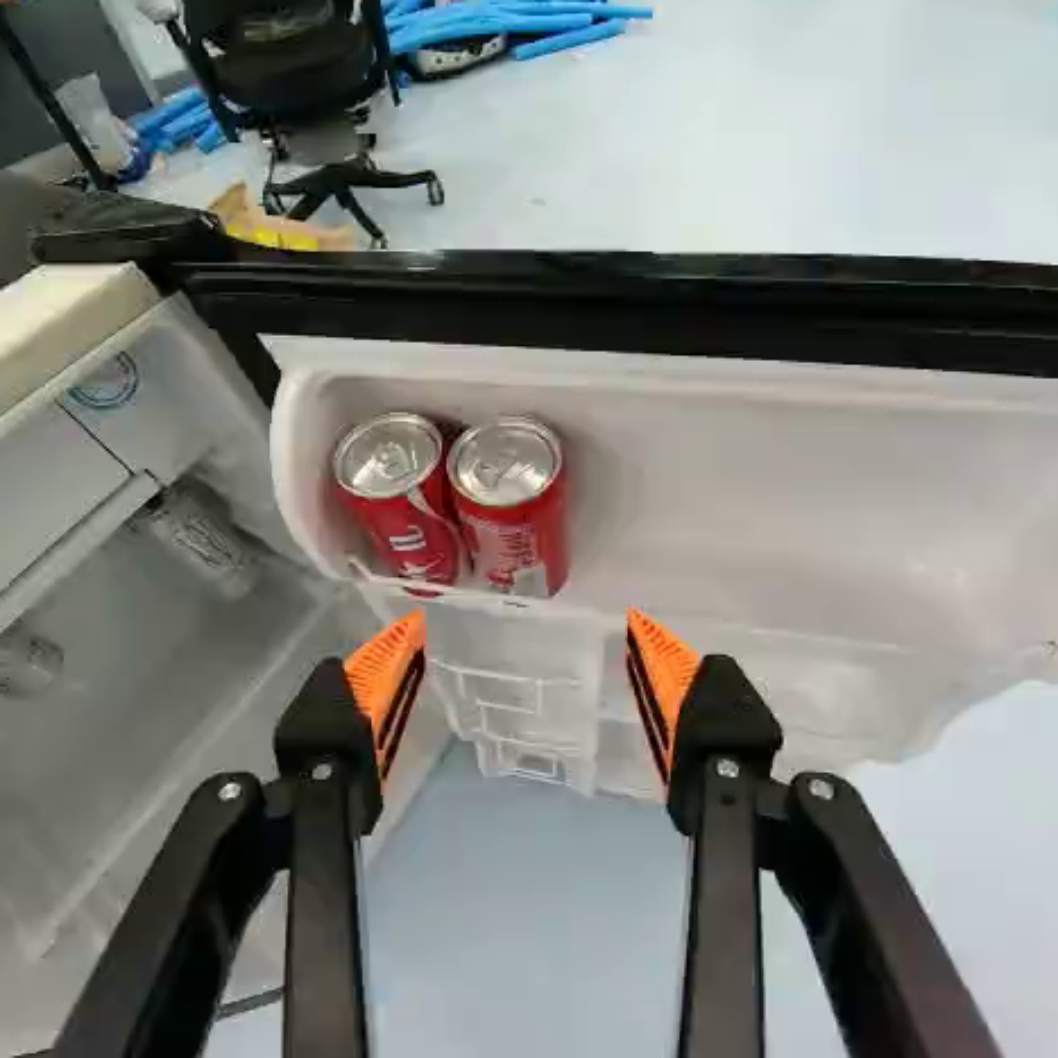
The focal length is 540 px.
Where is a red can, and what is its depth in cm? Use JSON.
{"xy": [506, 463], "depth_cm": 25.3}
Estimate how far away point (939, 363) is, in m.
0.197
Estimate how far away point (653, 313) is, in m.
0.207
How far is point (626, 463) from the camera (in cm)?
27.7
